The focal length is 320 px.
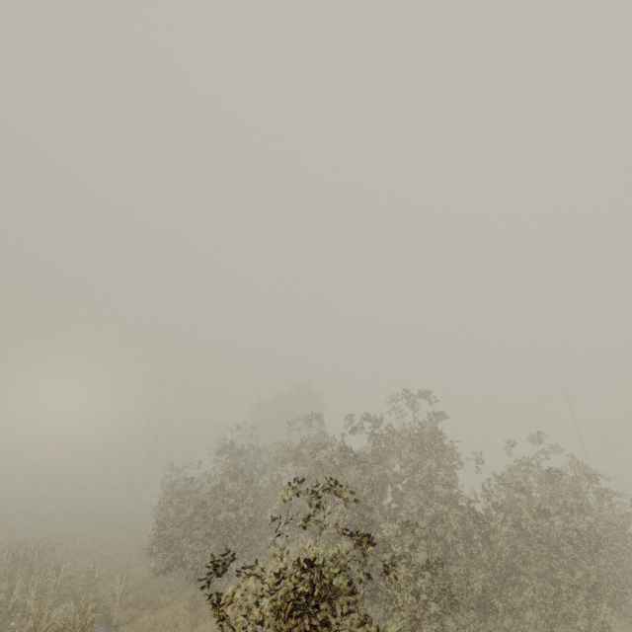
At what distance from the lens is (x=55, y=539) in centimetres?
2108

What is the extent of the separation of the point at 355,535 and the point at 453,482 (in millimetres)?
10564

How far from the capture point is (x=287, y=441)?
15.2 meters

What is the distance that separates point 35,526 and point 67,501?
2843 cm

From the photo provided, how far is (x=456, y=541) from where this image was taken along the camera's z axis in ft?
32.8

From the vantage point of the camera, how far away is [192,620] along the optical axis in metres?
9.98

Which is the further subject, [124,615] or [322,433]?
[322,433]

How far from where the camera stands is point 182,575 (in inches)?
575

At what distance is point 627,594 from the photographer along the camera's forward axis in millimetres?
8883

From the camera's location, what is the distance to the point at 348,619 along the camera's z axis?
11.7ft

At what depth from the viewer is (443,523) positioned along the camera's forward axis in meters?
9.95

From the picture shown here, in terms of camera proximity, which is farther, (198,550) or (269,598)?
(198,550)

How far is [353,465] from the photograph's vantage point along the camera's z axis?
12.1 metres

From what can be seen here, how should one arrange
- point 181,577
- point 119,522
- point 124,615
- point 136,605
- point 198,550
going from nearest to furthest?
point 124,615
point 136,605
point 198,550
point 181,577
point 119,522

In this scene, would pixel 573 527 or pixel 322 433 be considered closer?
pixel 573 527

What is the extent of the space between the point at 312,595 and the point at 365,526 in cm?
791

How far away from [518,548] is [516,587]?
0.97 metres

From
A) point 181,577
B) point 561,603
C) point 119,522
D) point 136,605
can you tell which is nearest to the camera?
point 561,603

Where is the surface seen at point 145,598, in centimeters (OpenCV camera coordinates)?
(-628, 1042, 1164)

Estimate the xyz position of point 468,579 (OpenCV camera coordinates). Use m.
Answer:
(4.30, 7.41, 8.90)

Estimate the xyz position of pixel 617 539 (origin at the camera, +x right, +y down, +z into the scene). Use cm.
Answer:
(1055, 782, 1105)
